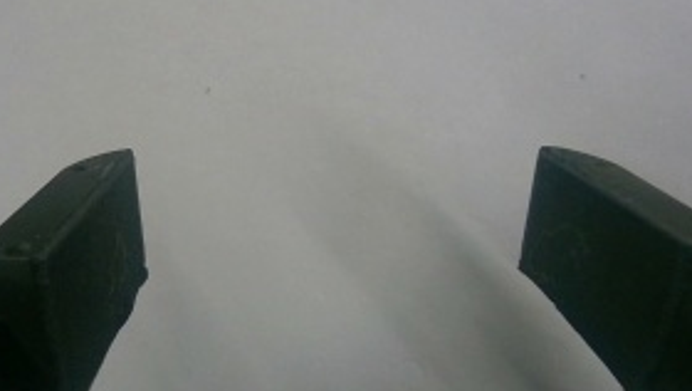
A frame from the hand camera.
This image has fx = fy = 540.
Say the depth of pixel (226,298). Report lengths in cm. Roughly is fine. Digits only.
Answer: 15
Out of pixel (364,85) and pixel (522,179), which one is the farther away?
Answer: pixel (364,85)
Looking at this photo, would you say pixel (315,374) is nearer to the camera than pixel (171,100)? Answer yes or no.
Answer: yes
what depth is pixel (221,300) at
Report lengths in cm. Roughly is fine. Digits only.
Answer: 15
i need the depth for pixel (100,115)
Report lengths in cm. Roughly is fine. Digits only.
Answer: 18
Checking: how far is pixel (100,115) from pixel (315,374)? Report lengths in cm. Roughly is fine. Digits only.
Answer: 12
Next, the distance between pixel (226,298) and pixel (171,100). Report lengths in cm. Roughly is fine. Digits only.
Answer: 7
